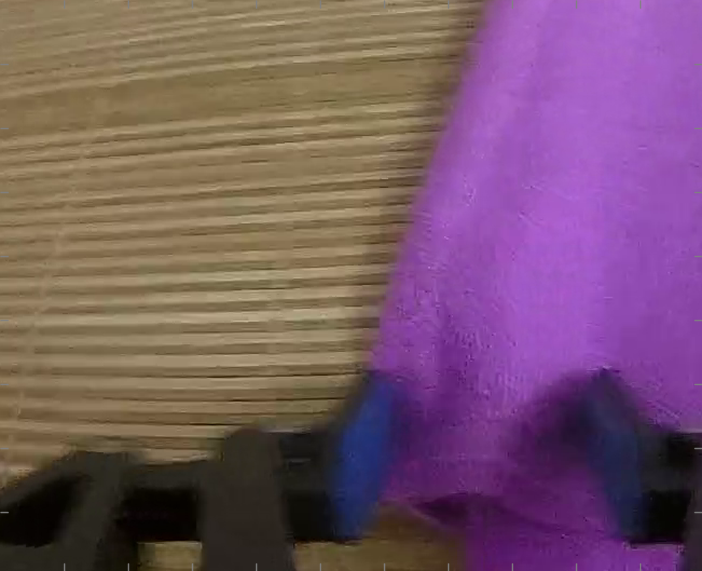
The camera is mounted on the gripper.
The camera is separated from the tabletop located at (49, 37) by 26.0cm.
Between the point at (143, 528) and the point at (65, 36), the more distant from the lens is the point at (65, 36).
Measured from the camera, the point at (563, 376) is 14.7cm away.
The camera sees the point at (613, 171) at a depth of 16.7cm.
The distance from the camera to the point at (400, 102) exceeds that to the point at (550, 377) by 6.8cm.
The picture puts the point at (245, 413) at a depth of 18.3cm.
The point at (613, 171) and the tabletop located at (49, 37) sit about 20.0cm from each other.
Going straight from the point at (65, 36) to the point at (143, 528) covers 21.3cm.
